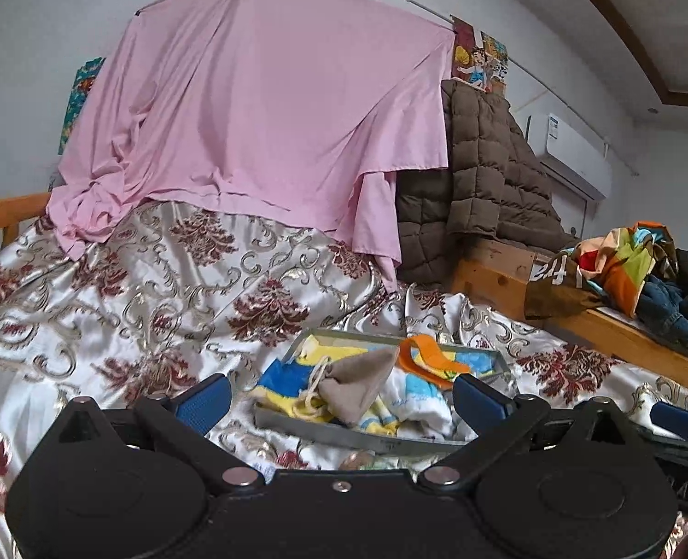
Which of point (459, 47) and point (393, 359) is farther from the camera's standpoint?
point (459, 47)

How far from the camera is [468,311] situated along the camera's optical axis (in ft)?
2.329

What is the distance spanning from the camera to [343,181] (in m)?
1.124

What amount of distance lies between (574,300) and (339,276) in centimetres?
52.1

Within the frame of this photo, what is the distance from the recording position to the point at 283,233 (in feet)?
2.778

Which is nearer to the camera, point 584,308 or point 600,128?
point 584,308

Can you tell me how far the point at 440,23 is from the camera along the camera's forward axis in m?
1.224

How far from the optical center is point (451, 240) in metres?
0.906

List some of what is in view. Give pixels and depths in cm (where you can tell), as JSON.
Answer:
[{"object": "orange curved band", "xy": [430, 361]}, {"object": "beige drawstring pouch", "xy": [356, 387], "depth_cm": 42.0}, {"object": "shallow grey tray", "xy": [338, 433], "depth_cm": 36.2}, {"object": "smooth pink sheet", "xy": [264, 124], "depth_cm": 105.0}]

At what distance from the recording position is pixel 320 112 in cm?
110.9

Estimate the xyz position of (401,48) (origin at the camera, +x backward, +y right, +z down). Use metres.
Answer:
(-1.155, 0.231, -0.937)

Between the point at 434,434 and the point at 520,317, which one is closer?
the point at 434,434

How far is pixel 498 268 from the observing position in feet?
2.645

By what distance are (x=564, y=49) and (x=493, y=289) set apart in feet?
6.620

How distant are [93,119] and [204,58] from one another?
42.8 cm

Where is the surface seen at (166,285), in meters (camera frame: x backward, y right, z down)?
(-0.581, -0.330, 0.009)

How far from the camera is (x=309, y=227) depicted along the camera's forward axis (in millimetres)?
905

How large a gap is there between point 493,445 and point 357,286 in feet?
2.438
